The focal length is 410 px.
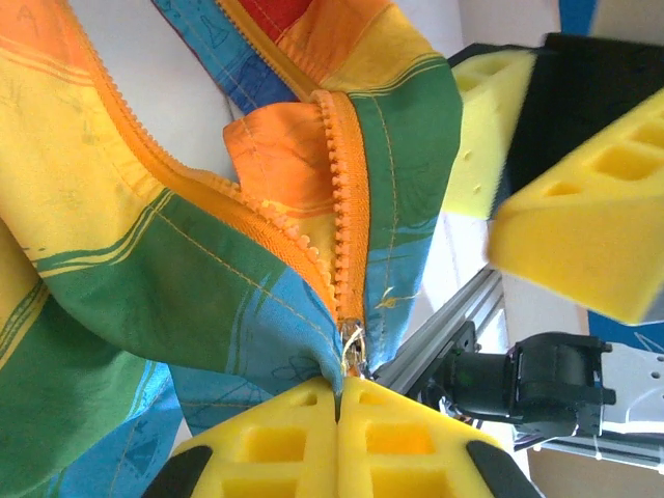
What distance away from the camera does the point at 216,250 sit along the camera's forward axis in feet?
0.293

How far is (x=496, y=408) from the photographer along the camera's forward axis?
1.295ft

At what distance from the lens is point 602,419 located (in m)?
0.341

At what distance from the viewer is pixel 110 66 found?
0.164 m

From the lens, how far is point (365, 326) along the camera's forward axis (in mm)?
101

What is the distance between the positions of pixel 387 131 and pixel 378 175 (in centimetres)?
1.2

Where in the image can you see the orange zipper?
(348, 197)

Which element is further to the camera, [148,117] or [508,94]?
[148,117]

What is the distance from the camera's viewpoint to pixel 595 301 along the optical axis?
0.288ft

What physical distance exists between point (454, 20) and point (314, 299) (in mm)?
641

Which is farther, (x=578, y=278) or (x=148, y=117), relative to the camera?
(x=148, y=117)

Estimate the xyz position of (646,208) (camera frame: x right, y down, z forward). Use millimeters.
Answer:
(59, -8, 76)

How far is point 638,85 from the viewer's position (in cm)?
12.2

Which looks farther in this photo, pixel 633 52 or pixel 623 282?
pixel 633 52

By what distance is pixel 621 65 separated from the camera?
124 millimetres

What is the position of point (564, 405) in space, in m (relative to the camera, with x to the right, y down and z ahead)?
(0.200, 0.135, 0.347)

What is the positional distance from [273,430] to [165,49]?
181mm

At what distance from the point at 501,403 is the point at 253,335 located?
37.6 centimetres
